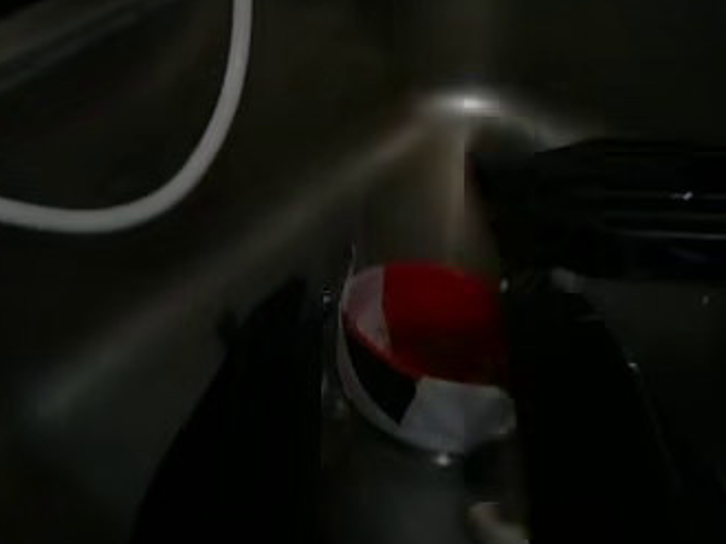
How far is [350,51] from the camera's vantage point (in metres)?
0.564

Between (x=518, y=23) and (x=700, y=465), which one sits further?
(x=518, y=23)

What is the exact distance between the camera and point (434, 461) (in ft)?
1.507

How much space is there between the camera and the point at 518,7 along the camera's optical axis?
1.952ft

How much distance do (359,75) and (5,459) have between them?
0.316m

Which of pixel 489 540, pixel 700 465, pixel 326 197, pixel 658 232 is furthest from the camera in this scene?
pixel 326 197

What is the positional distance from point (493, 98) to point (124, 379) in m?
0.326

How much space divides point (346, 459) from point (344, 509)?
0.085ft

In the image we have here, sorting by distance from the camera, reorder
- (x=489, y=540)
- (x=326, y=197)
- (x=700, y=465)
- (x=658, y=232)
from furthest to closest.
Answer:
(x=326, y=197), (x=489, y=540), (x=658, y=232), (x=700, y=465)

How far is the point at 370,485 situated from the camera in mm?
452

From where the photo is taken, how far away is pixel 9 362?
16.99 inches

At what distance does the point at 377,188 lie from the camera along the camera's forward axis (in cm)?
59.9

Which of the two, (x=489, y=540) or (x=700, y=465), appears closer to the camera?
(x=700, y=465)

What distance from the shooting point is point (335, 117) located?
1.901 feet

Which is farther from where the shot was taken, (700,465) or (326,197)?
(326,197)

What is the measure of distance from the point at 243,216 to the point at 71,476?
180mm

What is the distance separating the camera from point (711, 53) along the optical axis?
542 millimetres

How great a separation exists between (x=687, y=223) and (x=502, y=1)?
16.33 inches

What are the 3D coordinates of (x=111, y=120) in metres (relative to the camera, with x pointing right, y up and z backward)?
(-0.127, 0.077, -0.436)

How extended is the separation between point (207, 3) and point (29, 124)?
0.388 ft

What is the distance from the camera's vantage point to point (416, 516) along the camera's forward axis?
0.444m

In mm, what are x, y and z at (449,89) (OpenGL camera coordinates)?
(62, 132, -632)

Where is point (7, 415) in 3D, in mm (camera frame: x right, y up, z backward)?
(-174, -70, -435)
